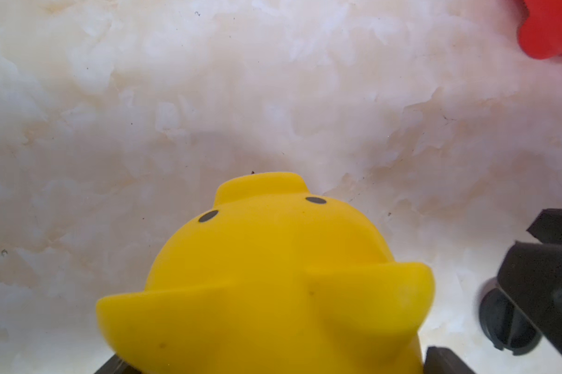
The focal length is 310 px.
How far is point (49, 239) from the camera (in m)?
0.170
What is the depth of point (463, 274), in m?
0.185
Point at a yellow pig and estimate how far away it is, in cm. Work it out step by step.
Position in the image: (266, 332)
Endpoints: (101, 328), (418, 328)
Span in the image = 418 - 101 = 317 px
Real span: about 7.4 cm
Distance from the camera = focal length * real span / span in the image = 310 * 7.4 / 317 = 7.2 cm
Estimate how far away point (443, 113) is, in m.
0.196
